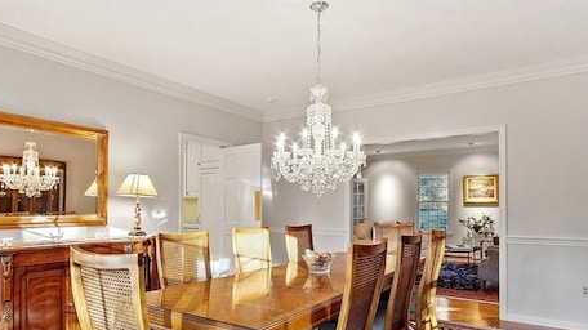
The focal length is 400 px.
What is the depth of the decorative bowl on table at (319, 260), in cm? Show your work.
Opposite edges: (302, 258), (333, 258)
Physical size ≈ 21.9 cm
Size in the image = 333 - 302 = 31 px
Depth = focal length × physical size / size in the image = 400 × 21.9 / 31 = 282.6 cm
